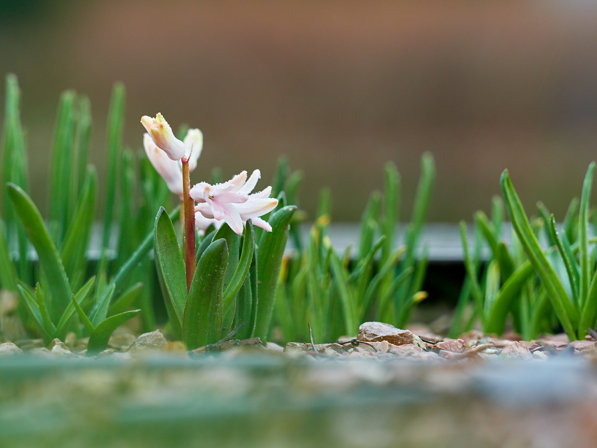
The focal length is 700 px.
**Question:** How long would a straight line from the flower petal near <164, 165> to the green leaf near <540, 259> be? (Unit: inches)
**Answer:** Best guess: 5.9 inches.

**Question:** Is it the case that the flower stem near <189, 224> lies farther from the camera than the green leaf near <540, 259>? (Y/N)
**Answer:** N

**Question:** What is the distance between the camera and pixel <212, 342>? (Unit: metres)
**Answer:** 0.241 metres or so.

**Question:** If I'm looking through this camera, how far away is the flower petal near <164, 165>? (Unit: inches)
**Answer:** 9.9 inches, roughly.

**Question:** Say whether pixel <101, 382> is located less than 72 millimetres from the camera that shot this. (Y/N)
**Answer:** N

